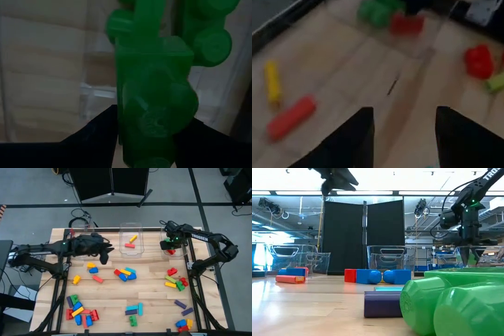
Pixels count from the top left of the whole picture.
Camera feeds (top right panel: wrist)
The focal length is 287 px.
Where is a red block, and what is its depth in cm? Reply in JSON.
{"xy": [406, 24], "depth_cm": 56.6}
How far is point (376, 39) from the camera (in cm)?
55.9
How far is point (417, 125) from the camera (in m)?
0.446
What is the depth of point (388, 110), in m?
0.455
